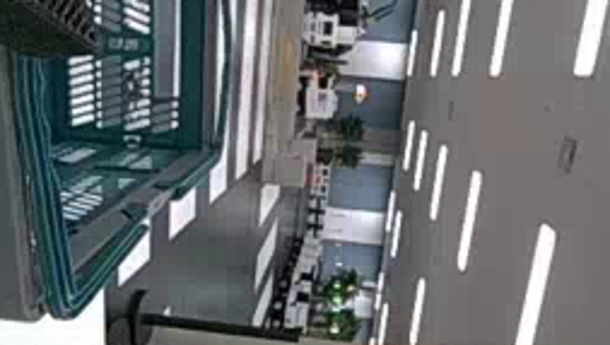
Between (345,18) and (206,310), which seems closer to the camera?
(206,310)

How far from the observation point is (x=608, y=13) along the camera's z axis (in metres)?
3.651

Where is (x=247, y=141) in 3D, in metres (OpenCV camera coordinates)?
(-0.608, -0.321, 5.494)

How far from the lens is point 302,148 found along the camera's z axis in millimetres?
8090

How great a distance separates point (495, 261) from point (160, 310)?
3570 millimetres

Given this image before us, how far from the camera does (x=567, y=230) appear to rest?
12.445 feet

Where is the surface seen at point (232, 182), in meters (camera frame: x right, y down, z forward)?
(-0.690, 0.097, 4.974)

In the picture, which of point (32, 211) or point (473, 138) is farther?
point (473, 138)

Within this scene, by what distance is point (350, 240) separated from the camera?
12.004 meters

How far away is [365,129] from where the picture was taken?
11906mm

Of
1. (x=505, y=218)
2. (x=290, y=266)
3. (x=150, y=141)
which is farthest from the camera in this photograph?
(x=290, y=266)

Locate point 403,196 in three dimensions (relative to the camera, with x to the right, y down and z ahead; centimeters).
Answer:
(211.5, 53.2, 1129.0)

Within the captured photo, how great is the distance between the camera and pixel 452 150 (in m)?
8.057

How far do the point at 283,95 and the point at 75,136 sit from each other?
6.621 meters

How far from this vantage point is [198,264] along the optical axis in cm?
404.5

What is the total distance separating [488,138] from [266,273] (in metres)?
3.857

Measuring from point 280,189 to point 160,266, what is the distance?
600.5 cm

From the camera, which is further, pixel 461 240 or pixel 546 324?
pixel 461 240

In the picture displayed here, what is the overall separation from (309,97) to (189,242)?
5.786 metres

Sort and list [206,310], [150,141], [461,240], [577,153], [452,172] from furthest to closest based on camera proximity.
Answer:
[452,172] → [461,240] → [206,310] → [577,153] → [150,141]

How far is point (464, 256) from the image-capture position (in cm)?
652.2

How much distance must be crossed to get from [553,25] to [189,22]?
16.113 feet

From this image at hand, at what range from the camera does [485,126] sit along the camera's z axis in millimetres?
6373
